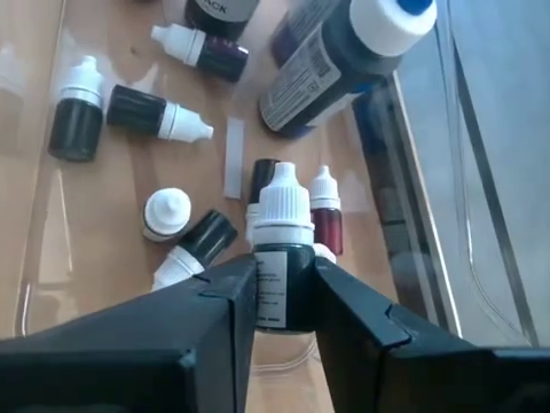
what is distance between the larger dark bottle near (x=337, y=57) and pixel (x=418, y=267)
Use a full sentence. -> The real-world distance between the larger dark bottle near (x=337, y=57) and pixel (x=418, y=267) is approximately 13.7 centimetres.
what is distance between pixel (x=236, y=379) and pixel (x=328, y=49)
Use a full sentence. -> The real-world distance between pixel (x=236, y=379) and pixel (x=328, y=49) is approximately 12.8 centimetres.
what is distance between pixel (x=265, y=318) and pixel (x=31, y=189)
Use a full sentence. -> The real-world distance between pixel (x=265, y=318) and pixel (x=31, y=189) is approximately 12.2 centimetres.
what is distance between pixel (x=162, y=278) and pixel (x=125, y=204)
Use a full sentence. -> The real-world distance between pixel (x=162, y=278) and pixel (x=125, y=204) is approximately 3.8 centimetres.
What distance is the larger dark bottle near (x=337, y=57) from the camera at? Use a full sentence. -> As far as I can tell, the larger dark bottle near (x=337, y=57) is 14.9 centimetres from the camera.
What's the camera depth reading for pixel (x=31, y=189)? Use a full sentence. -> Along the camera's viewing axis, pixel (x=31, y=189) is 15.2 centimetres out.
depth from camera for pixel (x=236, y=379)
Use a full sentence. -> Along the camera's viewing axis, pixel (x=236, y=379) is 6.6 centimetres out.
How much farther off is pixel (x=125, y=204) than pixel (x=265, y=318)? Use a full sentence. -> Measured from the camera, pixel (x=125, y=204) sits behind pixel (x=265, y=318) by 7.1 centimetres.
